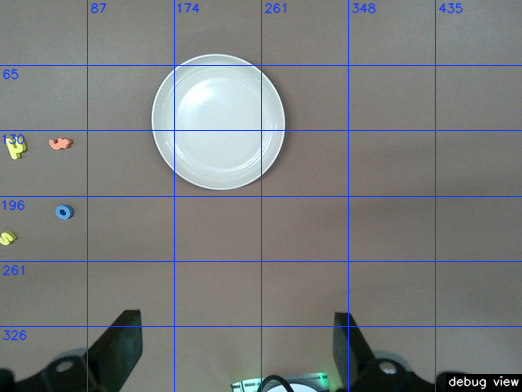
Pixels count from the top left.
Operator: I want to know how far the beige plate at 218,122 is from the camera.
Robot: About 506 mm.
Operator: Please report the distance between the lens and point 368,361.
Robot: About 112 mm.
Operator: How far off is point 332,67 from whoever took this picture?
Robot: About 485 mm.
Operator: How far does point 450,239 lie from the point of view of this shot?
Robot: About 562 mm.
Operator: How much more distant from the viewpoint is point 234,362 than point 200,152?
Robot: About 131 mm.
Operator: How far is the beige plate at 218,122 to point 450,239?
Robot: About 440 mm.
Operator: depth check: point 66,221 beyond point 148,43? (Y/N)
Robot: Y.
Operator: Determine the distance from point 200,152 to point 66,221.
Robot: About 272 mm.
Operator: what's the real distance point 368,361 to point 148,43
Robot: About 506 mm.
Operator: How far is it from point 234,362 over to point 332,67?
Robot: About 572 mm.
